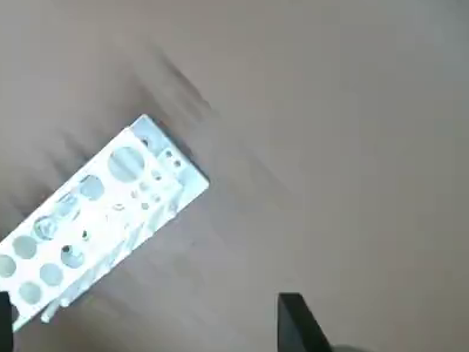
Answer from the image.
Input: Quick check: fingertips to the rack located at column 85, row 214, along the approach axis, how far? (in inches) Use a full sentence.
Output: The fingertips would draw level with the rack located at column 85, row 214 after a forward move of 8.9 inches.
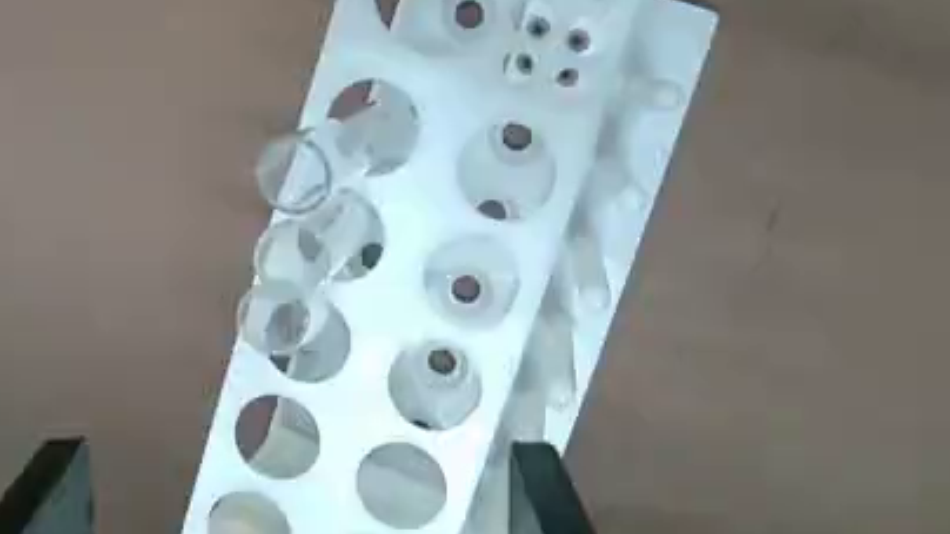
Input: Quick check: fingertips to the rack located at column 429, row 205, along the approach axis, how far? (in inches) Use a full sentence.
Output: The fingertips would draw level with the rack located at column 429, row 205 after a forward move of 2.6 inches.
